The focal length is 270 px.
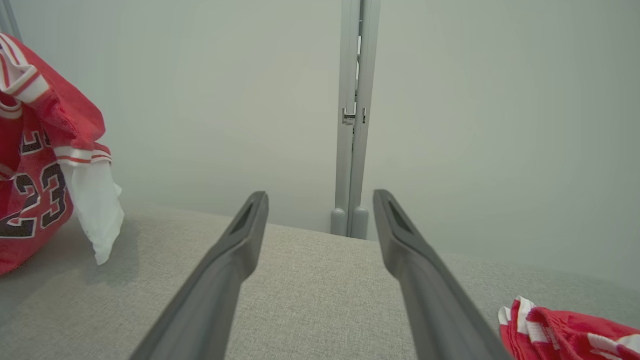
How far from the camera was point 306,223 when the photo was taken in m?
0.74

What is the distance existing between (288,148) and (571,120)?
59.5 centimetres

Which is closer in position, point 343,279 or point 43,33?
point 343,279

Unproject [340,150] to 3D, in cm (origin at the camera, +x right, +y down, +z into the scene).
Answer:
(4.8, -7.1, 63.7)

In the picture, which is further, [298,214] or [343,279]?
[298,214]

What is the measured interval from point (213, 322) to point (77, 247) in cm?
41.9

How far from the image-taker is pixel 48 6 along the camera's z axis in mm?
628

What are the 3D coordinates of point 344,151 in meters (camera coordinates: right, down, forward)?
(0.057, -0.068, 0.637)

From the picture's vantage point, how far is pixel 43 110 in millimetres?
213

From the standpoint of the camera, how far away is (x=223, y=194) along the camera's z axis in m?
0.76

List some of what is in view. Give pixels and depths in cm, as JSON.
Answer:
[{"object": "grey metal post", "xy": [347, 78], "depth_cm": 56.8}]

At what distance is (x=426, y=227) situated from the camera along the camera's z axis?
0.68 metres

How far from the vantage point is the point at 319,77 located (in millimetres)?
574

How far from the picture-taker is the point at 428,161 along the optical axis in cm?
61.3

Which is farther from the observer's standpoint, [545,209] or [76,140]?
[545,209]

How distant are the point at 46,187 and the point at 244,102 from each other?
1.401ft

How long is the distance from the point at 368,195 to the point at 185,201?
551 mm

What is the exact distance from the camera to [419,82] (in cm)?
55.1
